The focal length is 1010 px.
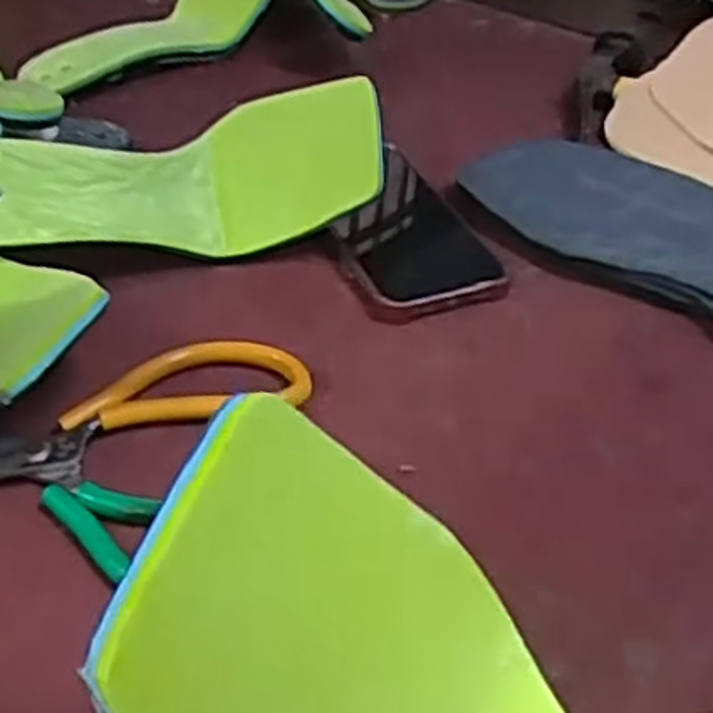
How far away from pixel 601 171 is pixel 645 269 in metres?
0.092

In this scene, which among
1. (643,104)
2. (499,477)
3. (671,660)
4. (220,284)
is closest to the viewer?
(671,660)

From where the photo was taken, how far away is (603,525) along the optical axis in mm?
412

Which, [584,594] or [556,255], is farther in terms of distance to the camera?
[556,255]

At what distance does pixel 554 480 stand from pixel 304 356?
12.7 cm

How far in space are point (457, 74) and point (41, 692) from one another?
53.5 centimetres

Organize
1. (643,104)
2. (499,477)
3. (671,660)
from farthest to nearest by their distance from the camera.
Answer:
(643,104) > (499,477) > (671,660)

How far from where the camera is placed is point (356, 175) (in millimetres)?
517

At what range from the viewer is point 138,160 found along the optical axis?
509mm

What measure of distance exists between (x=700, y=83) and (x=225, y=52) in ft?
1.060

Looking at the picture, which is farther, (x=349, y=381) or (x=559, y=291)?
(x=559, y=291)

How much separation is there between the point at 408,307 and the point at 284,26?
1.085ft

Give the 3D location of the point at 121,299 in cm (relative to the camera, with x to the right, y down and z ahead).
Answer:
(-11.6, -2.8, 49.5)

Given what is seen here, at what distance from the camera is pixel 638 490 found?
427 millimetres

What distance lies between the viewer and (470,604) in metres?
0.231

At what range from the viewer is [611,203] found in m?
0.568

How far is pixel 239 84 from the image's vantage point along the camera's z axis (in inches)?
28.37

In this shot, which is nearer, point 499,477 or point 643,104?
point 499,477

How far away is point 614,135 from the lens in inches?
25.66

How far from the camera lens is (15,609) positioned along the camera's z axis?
35.9cm

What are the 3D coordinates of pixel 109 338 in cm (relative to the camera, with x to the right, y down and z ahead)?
(-11.7, -0.9, 47.4)

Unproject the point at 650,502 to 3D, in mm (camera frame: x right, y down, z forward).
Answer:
(120, 60, 420)

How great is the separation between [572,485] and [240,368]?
0.158m
